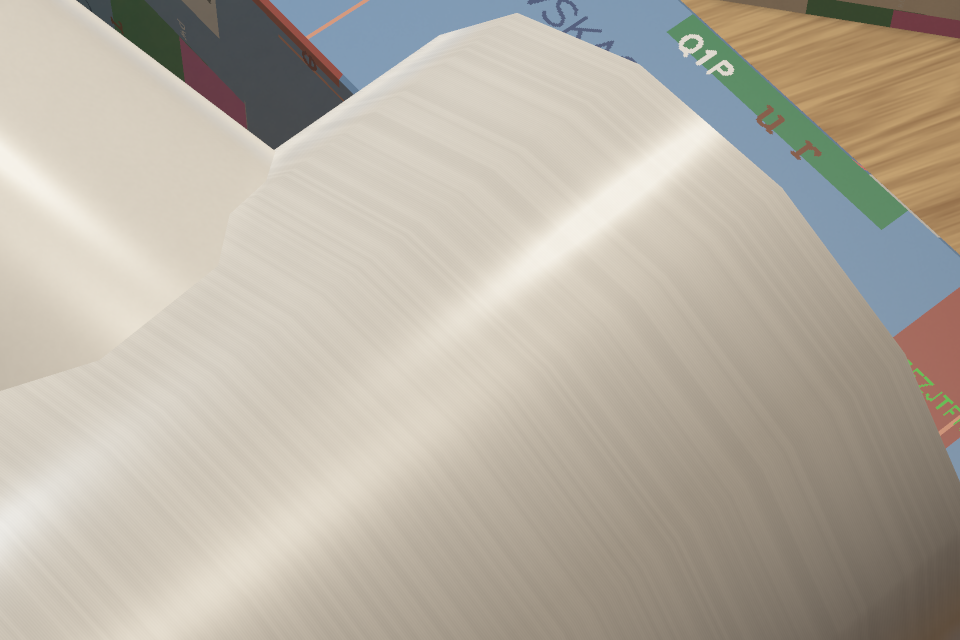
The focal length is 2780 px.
**What's the distance from my viewpoint to the point at column 707, row 177?**
27.8 centimeters

**Could you tell me how far apart the point at column 933, row 132 and the point at column 707, row 177 really are?**
39.6 centimeters

**How far is the point at column 795, row 533 to the point at column 644, row 207?**
3.6 centimeters

**between the point at column 644, row 207 and the point at column 933, row 132 which is further from camera**
the point at column 933, row 132

**depth from camera for the point at column 712, row 109**
42.4 centimeters

**How far does the camera sit from the point at column 257, row 191?**
29.0 centimeters

**What's the distance from my viewpoint to the point at column 203, row 394?**
26.4 centimeters

